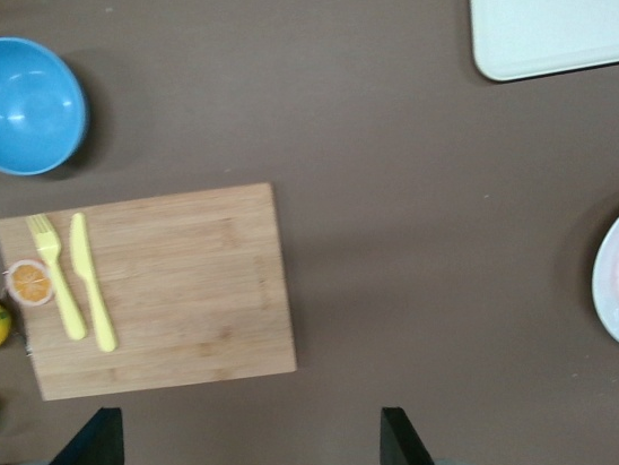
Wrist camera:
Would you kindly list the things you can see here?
Bowl, board, fork, knife, orange slice item, white tray, part of a round white item, yellow object, gripper fingers
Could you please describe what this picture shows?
A wooden board with a yellow fork, a yellow knife and an orange slice item rests on a grey-brown surface, with a blue bowl and parts of white items around it and dark gripper fingers at the bottom edge.
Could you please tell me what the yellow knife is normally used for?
Cutting or spreading food
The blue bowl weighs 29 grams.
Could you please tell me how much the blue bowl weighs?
29 grams
Tell me how wide the wooden cutting board at (158,287) is. Tell me briefly.
Around 13.0 inches across.
